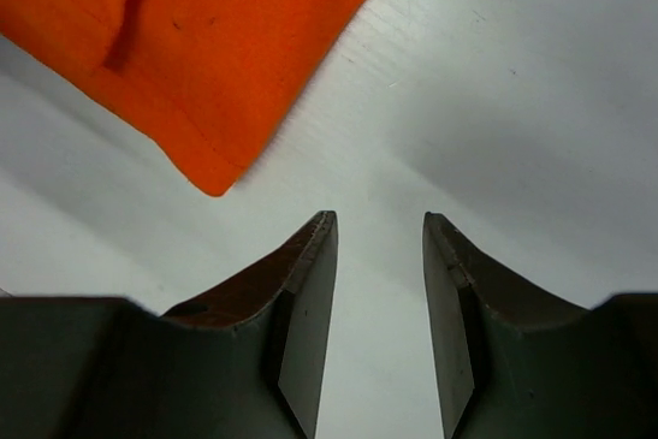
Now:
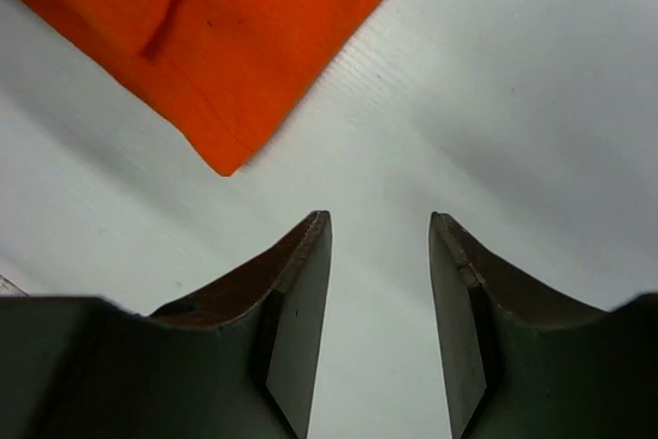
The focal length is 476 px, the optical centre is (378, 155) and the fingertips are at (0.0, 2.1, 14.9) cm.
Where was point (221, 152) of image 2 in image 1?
[209, 169]
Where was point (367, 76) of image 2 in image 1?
[358, 72]
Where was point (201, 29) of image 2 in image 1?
[168, 32]
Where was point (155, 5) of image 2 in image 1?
[109, 8]
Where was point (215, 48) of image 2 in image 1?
[187, 53]
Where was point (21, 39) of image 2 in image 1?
out of view
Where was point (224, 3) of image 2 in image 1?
[189, 0]
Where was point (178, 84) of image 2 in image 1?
[151, 96]
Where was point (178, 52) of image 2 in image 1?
[146, 60]
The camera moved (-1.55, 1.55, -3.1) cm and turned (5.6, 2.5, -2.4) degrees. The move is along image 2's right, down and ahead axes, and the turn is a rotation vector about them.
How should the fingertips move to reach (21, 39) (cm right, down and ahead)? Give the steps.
Same point in image 1: out of view, so can't triangulate
Estimated depth ≈ 22.7 cm
Right of the camera ≈ -17.3 cm
Down from the camera ≈ -5.7 cm
Offset = (right, down, depth) - fingertips = (-17.3, -5.7, 22.7) - (0.0, 2.1, 14.9) = (-17.3, -7.8, 7.8) cm
Between the fingers? no
